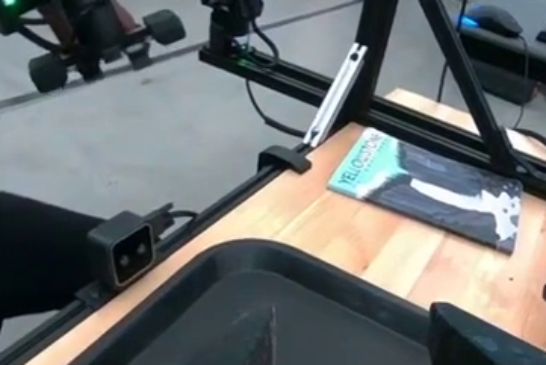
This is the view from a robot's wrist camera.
Q1. What's the distance from my viewpoint to the tray at (351, 330)?
A1. around 40.3 centimetres

